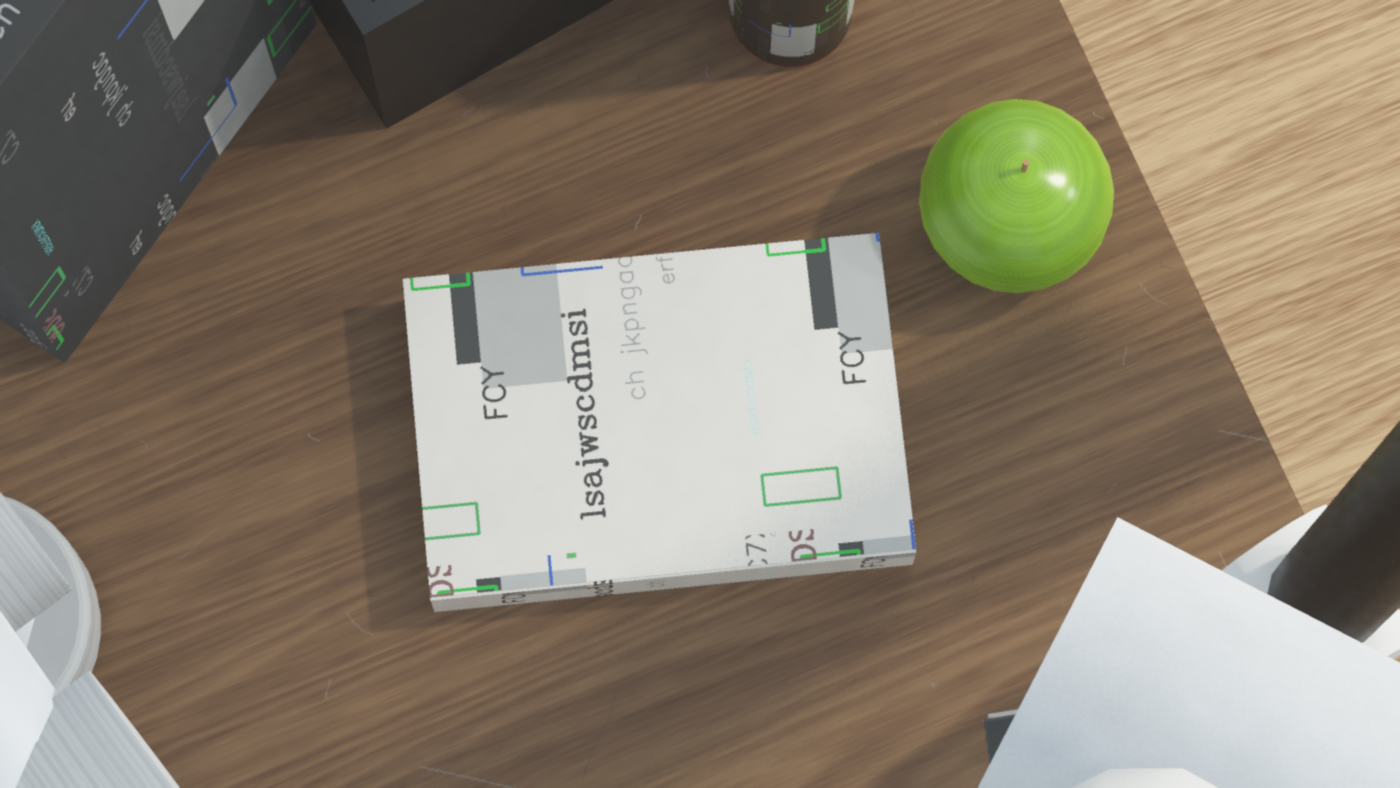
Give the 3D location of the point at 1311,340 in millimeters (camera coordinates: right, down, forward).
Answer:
(413, -36, 2579)

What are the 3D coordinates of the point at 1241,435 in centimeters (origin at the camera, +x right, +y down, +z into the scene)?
(22.6, 1.7, 159.4)

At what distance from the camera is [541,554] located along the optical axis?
5.100 ft

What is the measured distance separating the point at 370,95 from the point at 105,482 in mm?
197

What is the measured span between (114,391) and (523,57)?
22.5 cm

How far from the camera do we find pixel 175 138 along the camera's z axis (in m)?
1.554

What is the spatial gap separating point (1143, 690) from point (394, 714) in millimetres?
716

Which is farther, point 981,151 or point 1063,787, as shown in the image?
point 981,151

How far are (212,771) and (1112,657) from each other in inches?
28.99

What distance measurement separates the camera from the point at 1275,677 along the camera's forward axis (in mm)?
894

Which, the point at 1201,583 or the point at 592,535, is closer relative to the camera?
the point at 1201,583

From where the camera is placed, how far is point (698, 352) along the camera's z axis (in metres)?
1.575

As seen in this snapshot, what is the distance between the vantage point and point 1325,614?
4.462ft

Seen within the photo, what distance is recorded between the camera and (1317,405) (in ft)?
8.425

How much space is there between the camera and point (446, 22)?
1.550 m

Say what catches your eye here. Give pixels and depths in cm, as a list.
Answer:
- book (657, 422): 156.8 cm

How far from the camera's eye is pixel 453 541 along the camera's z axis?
155.6 centimetres

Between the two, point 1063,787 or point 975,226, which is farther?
point 975,226
